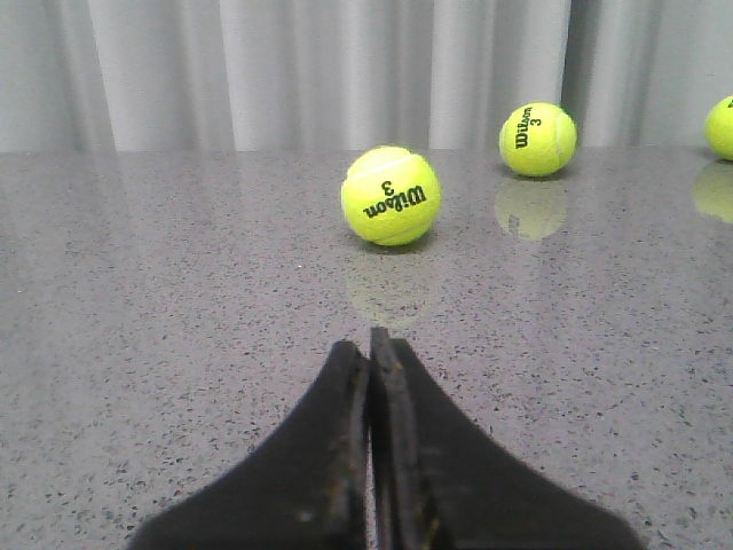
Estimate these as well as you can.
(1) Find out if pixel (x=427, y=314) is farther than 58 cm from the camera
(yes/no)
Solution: no
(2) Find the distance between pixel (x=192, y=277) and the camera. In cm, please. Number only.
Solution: 35.1
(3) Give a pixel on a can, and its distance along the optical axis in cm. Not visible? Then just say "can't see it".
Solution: can't see it
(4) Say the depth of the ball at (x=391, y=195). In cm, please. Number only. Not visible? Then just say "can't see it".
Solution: 35.1
